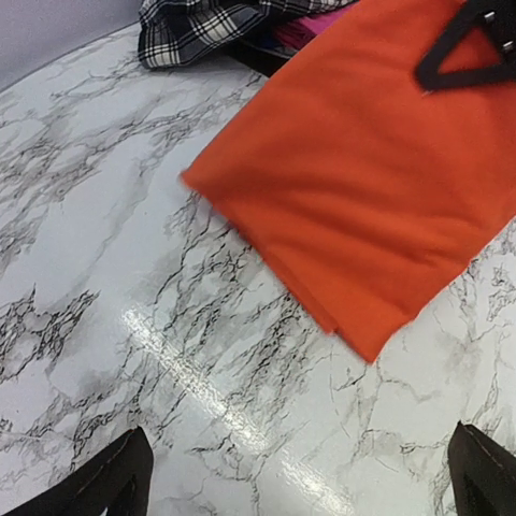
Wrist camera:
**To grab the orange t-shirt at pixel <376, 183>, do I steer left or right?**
right

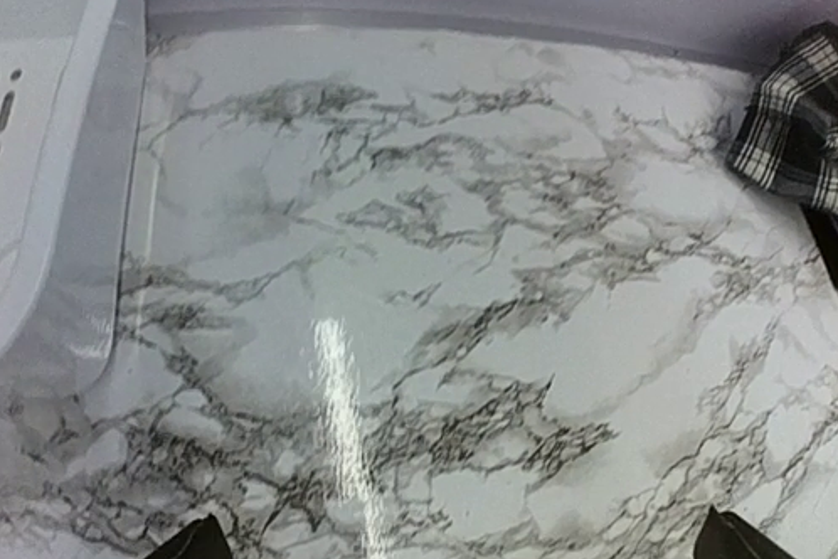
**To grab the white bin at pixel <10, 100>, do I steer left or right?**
left

